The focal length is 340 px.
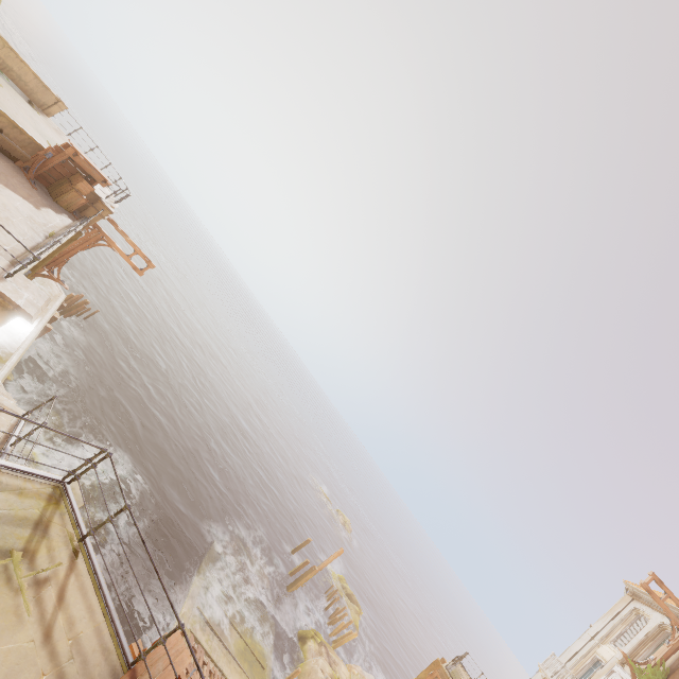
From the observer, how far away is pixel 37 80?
16.2m

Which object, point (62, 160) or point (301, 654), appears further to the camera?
point (301, 654)

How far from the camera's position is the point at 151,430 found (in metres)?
26.6

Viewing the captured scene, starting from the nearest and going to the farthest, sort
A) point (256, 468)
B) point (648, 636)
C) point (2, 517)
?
point (2, 517), point (648, 636), point (256, 468)

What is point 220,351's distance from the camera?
226ft

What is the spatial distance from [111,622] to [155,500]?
1857cm

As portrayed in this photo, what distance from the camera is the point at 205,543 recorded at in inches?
922

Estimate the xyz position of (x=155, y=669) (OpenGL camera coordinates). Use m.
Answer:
(-3.10, -5.57, -5.72)

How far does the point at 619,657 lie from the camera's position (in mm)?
20078

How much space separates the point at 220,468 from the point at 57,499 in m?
29.4

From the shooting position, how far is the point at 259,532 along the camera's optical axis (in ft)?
105

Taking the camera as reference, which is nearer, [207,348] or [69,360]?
[69,360]

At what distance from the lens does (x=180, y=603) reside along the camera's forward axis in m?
17.2

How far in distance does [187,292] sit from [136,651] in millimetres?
81059

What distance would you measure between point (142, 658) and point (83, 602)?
1.32 metres

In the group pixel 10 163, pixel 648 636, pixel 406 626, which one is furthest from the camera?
pixel 406 626

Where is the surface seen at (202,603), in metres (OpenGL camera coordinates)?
(-7.30, -14.00, -18.03)

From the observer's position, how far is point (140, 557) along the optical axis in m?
17.6

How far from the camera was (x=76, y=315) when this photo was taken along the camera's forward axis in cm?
2586

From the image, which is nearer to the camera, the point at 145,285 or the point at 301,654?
the point at 301,654

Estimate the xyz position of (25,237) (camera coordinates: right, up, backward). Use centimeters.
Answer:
(-954, 311, -1033)

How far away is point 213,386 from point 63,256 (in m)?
33.5

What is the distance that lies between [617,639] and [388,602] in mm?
48209
